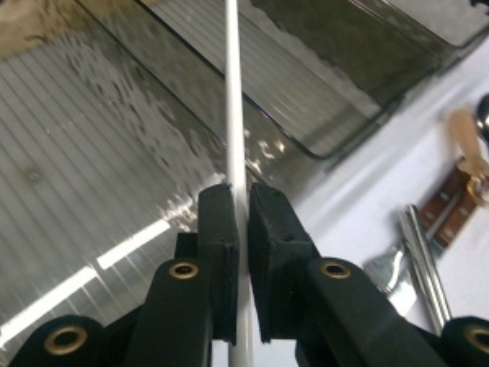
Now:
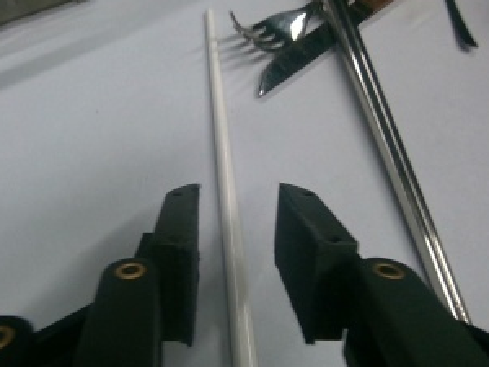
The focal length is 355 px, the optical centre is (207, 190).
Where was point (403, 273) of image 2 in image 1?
on the gripper
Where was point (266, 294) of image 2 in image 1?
out of view
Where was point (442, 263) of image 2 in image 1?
out of view
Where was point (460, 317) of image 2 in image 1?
out of view
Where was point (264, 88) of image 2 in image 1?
hidden
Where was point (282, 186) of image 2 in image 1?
on the gripper
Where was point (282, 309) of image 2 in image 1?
out of view
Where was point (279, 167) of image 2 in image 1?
out of view
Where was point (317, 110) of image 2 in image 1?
hidden
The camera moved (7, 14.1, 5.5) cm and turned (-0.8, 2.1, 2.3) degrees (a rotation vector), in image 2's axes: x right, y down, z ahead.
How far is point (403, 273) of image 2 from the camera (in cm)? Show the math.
Match in image 1: it moves with the camera, so can't triangulate
Depth ≈ 6.9 cm
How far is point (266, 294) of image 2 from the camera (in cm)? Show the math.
Match in image 1: out of view, so can't triangulate
Depth ≈ 12.4 cm
